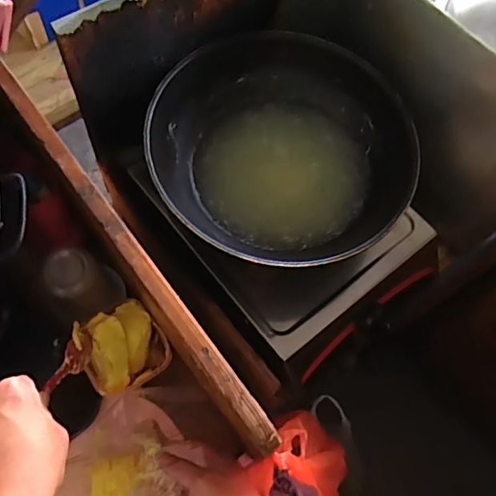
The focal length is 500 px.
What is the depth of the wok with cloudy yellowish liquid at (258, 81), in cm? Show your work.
Edges: (143, 149), (420, 149)
Physical size: about 34.3 cm
Size in pixels = 420 - 143 = 277 px
Depth = focal length * physical size / size in pixels = 500 * 34.3 / 277 = 61.9 cm
